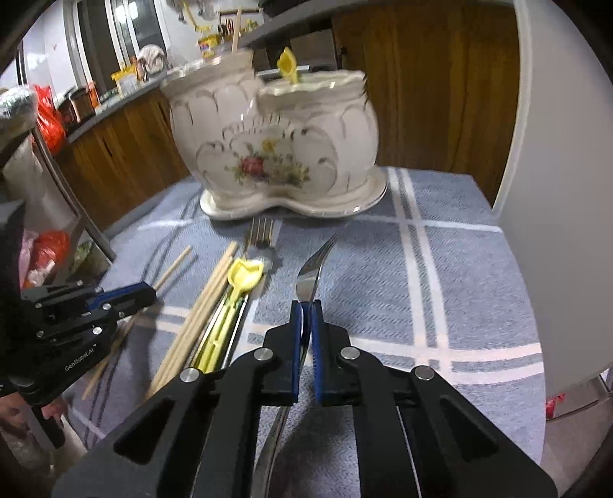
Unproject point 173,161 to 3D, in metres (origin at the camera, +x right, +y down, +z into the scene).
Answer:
(-0.828, -0.570, 1.254)

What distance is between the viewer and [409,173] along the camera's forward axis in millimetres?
237

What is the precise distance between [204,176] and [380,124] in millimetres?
422

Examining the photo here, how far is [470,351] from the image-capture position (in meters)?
0.11

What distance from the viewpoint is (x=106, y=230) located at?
3.980 feet

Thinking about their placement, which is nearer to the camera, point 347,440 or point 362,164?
point 347,440

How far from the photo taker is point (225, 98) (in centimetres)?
13.6

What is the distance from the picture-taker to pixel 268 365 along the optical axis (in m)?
0.07

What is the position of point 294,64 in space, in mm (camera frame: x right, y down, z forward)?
(-8, -162, 157)

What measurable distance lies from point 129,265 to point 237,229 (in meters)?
0.14

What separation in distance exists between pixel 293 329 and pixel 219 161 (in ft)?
0.45

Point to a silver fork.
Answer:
[311,274]

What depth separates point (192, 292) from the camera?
0.590ft

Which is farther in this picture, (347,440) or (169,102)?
(169,102)

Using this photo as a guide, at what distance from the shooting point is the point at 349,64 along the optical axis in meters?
0.39

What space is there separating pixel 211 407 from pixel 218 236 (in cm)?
18.3

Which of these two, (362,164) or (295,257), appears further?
(295,257)

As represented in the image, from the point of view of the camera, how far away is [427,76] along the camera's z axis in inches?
10.68
